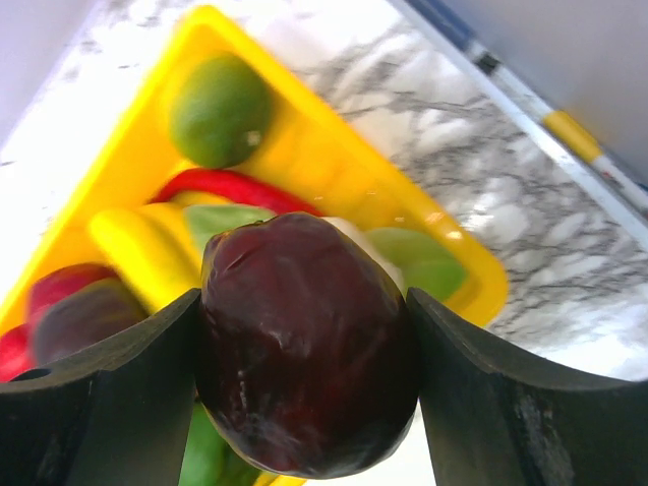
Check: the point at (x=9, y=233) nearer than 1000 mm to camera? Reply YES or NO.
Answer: YES
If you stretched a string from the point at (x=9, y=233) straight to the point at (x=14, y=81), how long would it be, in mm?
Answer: 148
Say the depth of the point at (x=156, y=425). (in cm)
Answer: 9.5
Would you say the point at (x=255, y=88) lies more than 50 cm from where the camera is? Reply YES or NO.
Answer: NO
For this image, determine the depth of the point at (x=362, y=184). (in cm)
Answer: 26.4
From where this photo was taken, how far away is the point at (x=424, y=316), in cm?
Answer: 11.8
